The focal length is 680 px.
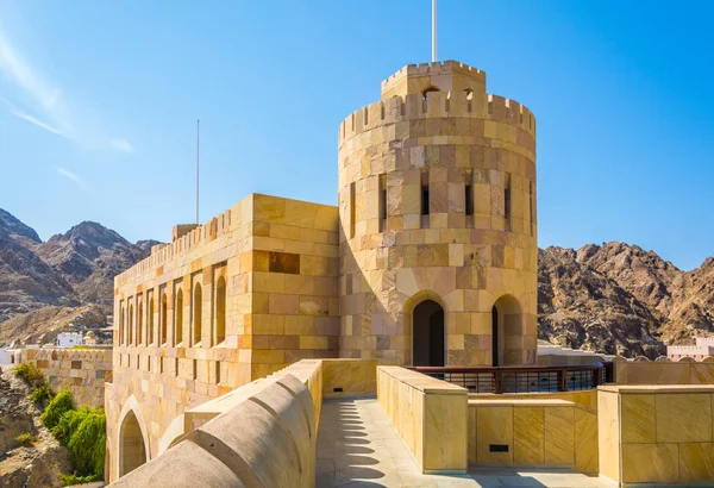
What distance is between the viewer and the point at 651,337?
62.9 meters

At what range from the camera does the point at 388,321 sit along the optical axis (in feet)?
53.8

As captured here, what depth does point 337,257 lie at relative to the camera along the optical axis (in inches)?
722

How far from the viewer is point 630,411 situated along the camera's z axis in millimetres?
6777

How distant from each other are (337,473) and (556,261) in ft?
224

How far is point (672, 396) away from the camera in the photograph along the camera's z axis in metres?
6.84

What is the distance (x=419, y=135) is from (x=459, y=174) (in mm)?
1377

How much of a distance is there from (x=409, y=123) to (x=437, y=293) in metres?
4.19

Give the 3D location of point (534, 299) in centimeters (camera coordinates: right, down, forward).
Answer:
(457, 142, 1745)

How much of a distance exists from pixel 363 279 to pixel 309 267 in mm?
1604

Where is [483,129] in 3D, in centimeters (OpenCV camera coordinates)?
(308, -279, 1653)

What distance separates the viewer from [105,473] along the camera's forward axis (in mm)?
33062

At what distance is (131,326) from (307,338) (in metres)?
16.3

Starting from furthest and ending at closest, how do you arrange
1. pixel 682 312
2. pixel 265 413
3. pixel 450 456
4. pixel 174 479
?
pixel 682 312
pixel 450 456
pixel 265 413
pixel 174 479

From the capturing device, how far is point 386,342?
53.8 ft

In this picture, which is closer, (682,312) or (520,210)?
(520,210)

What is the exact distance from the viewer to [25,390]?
3922cm

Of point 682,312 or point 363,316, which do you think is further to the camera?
point 682,312

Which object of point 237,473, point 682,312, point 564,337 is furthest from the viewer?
point 682,312

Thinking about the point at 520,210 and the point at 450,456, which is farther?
the point at 520,210

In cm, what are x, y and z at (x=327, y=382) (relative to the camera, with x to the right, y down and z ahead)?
(-59, 282, 1383)

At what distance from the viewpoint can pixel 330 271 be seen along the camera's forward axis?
59.7 feet

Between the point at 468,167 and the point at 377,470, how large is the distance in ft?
35.4
